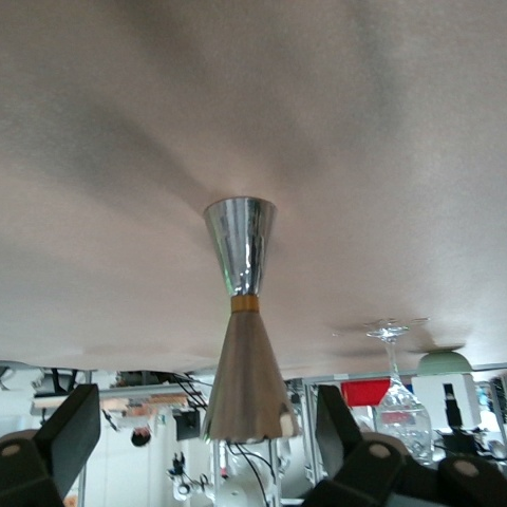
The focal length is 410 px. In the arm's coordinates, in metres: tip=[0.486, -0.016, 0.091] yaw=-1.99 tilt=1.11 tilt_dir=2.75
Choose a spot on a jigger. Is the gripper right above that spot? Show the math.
Jigger: pixel (245, 317)
Spot straight below the gripper: (199, 193)
Error right in the image ≈ 0.018 m
Error up in the image ≈ -0.021 m
Image right, in the arm's axes = (cos(yaw), sin(yaw)) = (cos(-1.99), sin(-1.99)) = (-0.407, -0.913)
Image up, in the arm's axes = (-sin(yaw), cos(yaw)) = (0.913, -0.407)
Move = error right × image right + error up × image up = 0.018 × (-0.407, -0.913) + (-0.021) × (0.913, -0.407) = (-0.026, -0.008) m
Target = tip + move = (0.486, -0.016) + (-0.026, -0.008) = (0.460, -0.024) m
Length of the move = √((-0.026)² + (-0.008)²) = 0.027 m
Lined up (within 0.02 m)? 0.027 ≥ 0.02, so no
